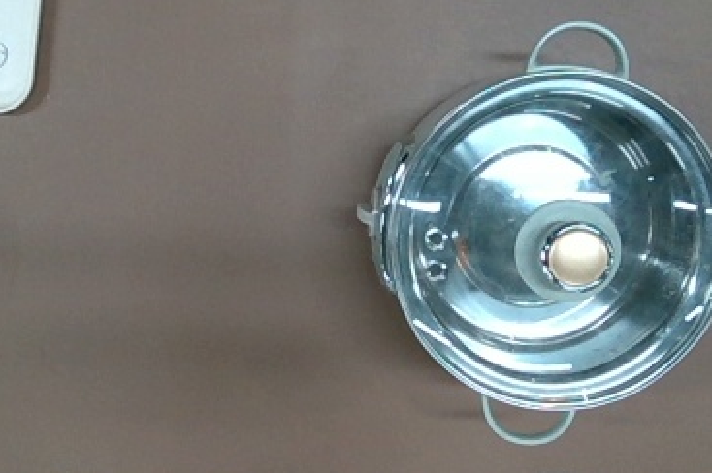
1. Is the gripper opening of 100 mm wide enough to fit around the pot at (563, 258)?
no
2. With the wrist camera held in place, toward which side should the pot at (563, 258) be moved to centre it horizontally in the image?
left
